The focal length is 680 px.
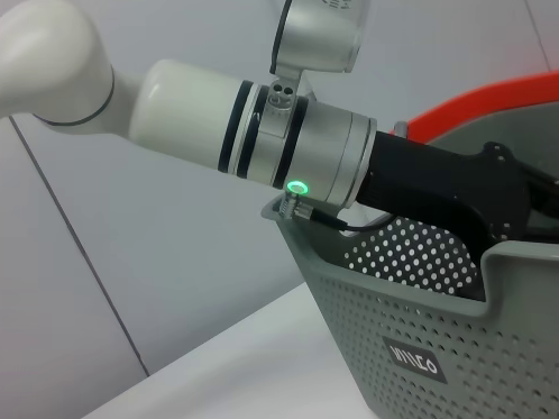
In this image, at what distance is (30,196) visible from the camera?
2.710ft

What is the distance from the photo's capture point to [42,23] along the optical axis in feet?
1.299

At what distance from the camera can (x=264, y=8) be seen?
0.882 metres

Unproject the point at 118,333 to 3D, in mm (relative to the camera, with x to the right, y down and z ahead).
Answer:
(-210, 161, 886)

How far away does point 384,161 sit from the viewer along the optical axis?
1.391 feet

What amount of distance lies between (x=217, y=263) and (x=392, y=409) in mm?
449

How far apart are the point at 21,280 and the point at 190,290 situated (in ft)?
0.695

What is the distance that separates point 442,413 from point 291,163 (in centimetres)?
17.8

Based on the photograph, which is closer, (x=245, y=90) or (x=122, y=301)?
(x=245, y=90)

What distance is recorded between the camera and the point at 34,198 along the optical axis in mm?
828

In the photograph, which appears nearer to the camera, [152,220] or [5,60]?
[5,60]

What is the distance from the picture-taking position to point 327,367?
673 mm

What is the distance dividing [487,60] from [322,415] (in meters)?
0.359

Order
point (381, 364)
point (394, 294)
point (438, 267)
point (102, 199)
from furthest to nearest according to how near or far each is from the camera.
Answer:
point (102, 199)
point (438, 267)
point (381, 364)
point (394, 294)

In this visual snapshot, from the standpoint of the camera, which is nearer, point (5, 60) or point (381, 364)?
point (5, 60)

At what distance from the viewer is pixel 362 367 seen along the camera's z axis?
52.3 cm

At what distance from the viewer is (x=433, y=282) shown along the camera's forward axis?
24.57 inches

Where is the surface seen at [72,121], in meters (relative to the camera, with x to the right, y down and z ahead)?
(-0.132, -0.056, 0.430)

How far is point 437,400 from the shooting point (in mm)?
420

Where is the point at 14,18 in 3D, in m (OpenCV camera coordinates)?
(-0.157, -0.113, 0.400)

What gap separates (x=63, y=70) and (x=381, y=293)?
0.229m

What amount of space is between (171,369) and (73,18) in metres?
0.538

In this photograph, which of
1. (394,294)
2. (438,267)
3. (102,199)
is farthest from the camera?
(102,199)
